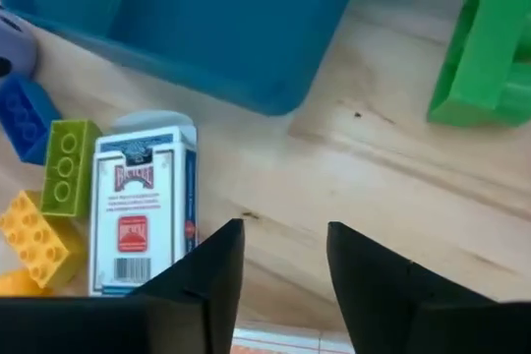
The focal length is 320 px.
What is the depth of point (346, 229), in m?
0.097
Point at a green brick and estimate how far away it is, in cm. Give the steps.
Location: (75, 134)
Edge pixels: (62, 215), (78, 121)
Size in the image = √((78 - 62)² + (215 - 121)²) = 95 px
True size ≈ 6.3 cm
Distance = focal length × true size / size in the image = 320 × 6.3 / 95 = 21.2 cm
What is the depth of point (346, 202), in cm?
17.2
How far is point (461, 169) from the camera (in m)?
0.157
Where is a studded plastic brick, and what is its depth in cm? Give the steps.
Location: (44, 240)
Edge pixels: (15, 200), (71, 278)
Size in the image = √((71 - 15)² + (278 - 200)²) = 96 px
True size ≈ 6.9 cm
Distance = focal length × true size / size in the image = 320 × 6.9 / 96 = 23.0 cm
